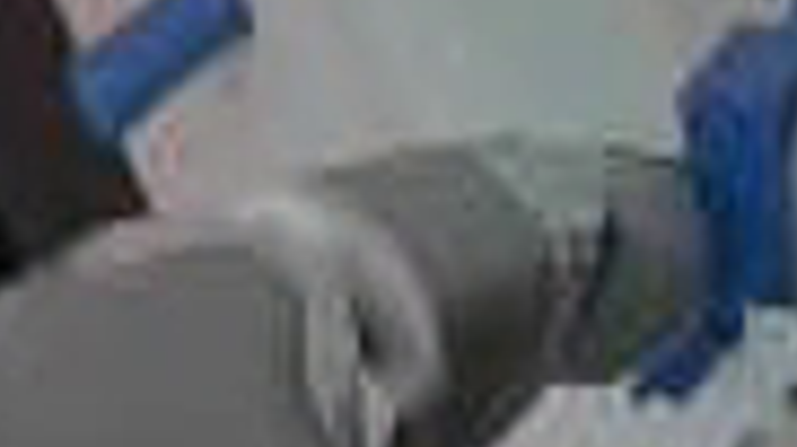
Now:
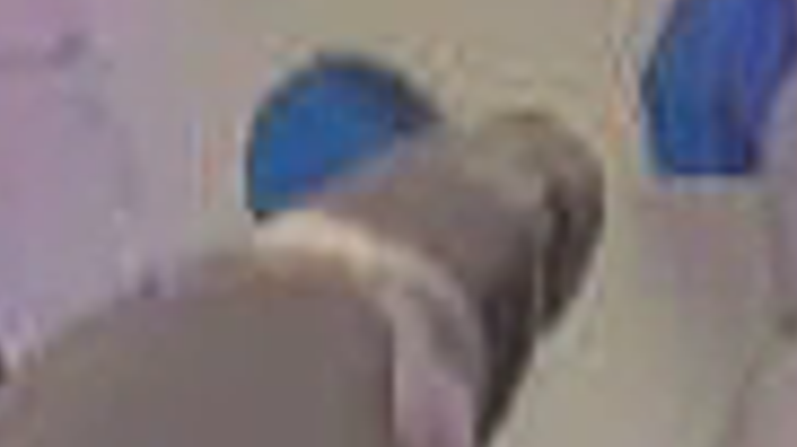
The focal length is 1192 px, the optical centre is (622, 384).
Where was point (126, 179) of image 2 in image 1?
out of view
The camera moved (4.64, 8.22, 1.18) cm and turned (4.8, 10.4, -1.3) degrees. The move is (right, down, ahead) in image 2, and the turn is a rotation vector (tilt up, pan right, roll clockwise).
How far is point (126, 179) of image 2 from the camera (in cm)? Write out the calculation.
In image 1: out of view, so can't triangulate
Estimated depth ≈ 26.5 cm
